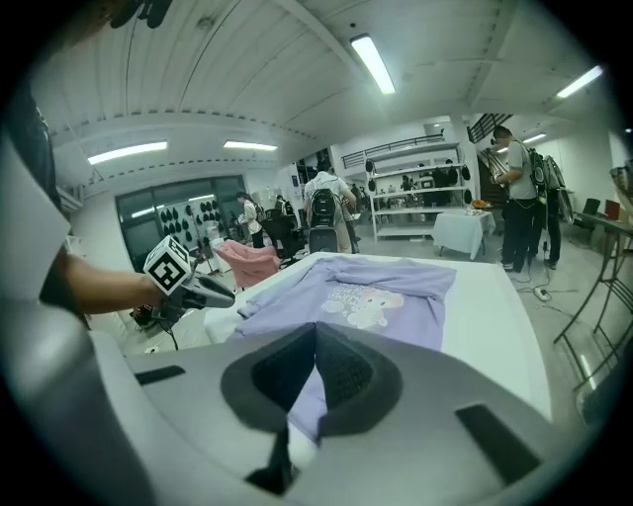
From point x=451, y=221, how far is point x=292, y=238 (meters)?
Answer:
2.36
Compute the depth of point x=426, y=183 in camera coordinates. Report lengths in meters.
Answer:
2.38
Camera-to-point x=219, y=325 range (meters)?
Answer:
0.36
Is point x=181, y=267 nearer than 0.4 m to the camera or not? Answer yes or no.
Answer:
Yes.
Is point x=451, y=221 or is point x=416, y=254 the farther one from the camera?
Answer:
point x=416, y=254
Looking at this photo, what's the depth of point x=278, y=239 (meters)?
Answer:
2.33
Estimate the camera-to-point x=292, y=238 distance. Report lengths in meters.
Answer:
2.37
